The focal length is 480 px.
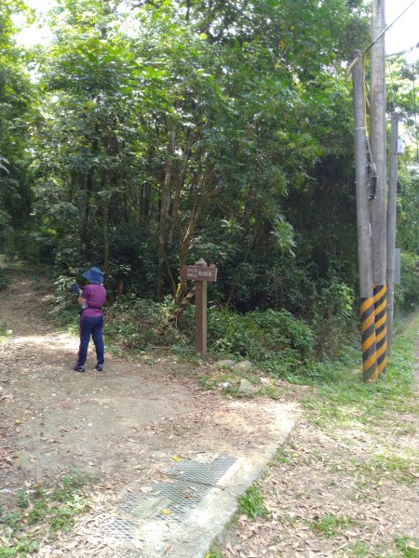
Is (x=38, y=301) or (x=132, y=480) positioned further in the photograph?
(x=38, y=301)

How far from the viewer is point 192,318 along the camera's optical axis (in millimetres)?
10617

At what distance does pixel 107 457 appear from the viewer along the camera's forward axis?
488 centimetres

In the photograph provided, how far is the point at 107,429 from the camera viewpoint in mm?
5594

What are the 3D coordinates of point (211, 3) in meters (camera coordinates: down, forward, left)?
(-6.68, 11.73, -0.06)

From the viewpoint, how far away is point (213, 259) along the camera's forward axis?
38.4ft

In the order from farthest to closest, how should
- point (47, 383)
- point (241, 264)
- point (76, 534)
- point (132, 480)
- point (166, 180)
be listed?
point (241, 264) → point (166, 180) → point (47, 383) → point (132, 480) → point (76, 534)

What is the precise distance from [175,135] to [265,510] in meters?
7.89

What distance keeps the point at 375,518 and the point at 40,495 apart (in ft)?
9.45

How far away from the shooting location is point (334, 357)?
1194cm

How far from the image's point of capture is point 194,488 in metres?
4.36

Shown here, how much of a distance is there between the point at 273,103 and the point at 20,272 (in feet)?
37.5

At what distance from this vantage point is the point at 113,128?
32.0 feet

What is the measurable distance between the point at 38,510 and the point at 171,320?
6.68 meters

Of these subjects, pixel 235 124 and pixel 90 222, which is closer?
pixel 235 124

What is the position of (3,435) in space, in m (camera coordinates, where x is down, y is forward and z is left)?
(1.61, 4.98, 2.12)

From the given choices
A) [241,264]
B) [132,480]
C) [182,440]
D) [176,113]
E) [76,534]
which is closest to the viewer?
[76,534]

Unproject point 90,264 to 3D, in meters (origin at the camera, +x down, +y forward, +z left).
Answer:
(-0.40, 13.34, 3.27)

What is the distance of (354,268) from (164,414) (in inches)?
464

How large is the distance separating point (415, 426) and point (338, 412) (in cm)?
106

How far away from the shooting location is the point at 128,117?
9.41 m

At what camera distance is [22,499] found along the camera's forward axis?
3.82m
